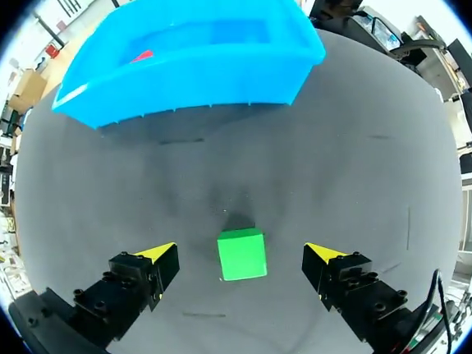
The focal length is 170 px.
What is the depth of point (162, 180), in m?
0.129
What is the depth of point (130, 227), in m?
0.123
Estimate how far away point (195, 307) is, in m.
0.119
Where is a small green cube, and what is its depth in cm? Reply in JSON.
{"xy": [240, 254], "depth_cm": 9.9}
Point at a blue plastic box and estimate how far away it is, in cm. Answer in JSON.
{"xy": [184, 86], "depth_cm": 10.4}
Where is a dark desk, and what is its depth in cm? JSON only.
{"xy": [368, 170], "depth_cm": 13.8}
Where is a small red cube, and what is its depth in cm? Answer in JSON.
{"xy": [141, 56], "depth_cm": 10.6}
